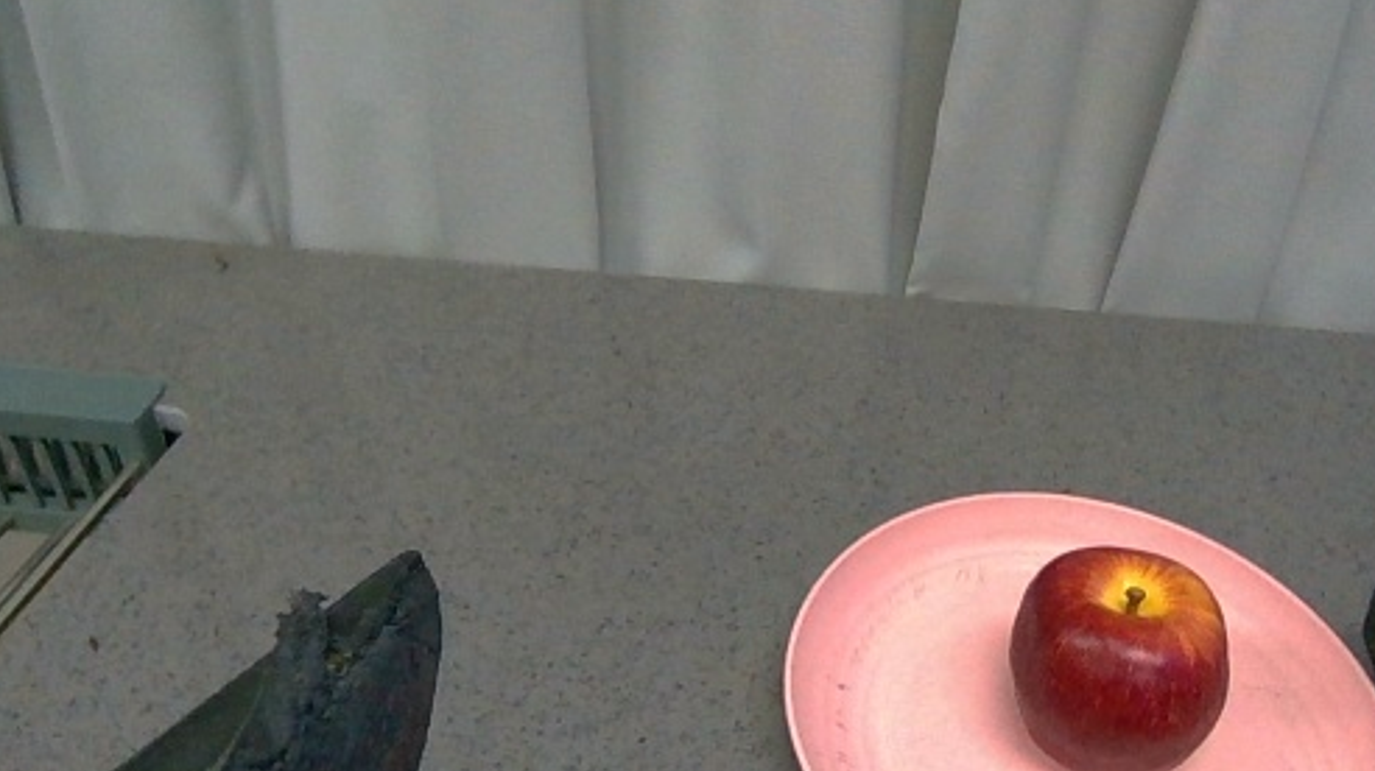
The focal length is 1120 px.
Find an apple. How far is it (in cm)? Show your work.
Location: (1116, 646)
Opposite edges: (1013, 666), (1228, 666)
Size in the image = 1228 − 1013 = 215 px
Actual size ≈ 7.3 cm
Distance = focal length × actual size / size in the image = 1120 × 7.3 / 215 = 38.0 cm
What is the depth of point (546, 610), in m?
0.485
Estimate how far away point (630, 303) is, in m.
0.717
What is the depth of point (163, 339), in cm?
66.0
